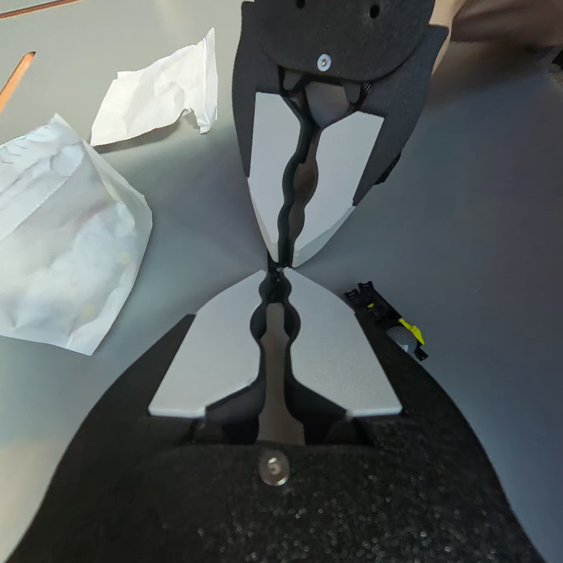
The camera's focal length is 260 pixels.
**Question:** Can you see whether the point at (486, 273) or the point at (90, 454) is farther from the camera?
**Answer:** the point at (486, 273)

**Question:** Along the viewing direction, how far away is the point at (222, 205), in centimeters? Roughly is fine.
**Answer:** approx. 21 centimeters

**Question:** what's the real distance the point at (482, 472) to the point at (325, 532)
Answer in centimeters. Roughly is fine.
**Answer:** approx. 4 centimeters

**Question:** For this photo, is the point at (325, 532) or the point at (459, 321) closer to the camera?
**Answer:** the point at (325, 532)

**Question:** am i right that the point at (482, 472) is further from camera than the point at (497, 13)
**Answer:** nope

